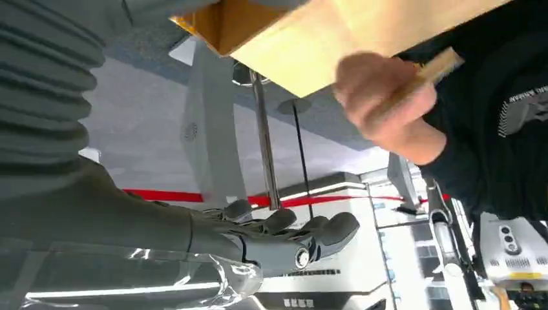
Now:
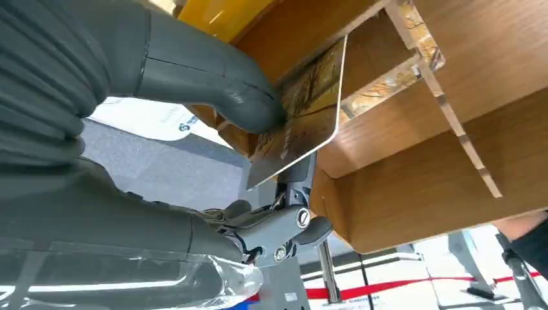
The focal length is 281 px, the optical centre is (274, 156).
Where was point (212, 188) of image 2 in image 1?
[163, 109]
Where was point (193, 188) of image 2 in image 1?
[143, 108]
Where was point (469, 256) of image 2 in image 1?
[402, 180]
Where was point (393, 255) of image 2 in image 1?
[342, 184]
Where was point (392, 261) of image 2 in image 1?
[340, 189]
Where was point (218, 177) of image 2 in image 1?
[168, 98]
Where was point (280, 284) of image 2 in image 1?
[222, 188]
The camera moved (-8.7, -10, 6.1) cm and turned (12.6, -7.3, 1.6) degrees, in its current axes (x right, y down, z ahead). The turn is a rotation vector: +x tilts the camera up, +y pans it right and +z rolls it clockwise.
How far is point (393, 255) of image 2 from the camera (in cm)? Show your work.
Same point in image 1: (342, 184)
Lens distortion: small
Corrected for the turn = (342, 184) rotated by (-12.6, 7.3, -1.6) degrees = (388, 249)
Parallax in y = 249 − 255 = -6 px, too small to triangulate
Depth by eye ≈ 448.4 cm
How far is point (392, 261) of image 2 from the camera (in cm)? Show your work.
Same point in image 1: (340, 189)
Lens distortion: small
Corrected for the turn = (340, 189) rotated by (-12.6, 7.3, -1.6) degrees = (386, 255)
Parallax in x = 386 − 392 = -6 px, too small to triangulate
Depth by eye ≈ 443.7 cm
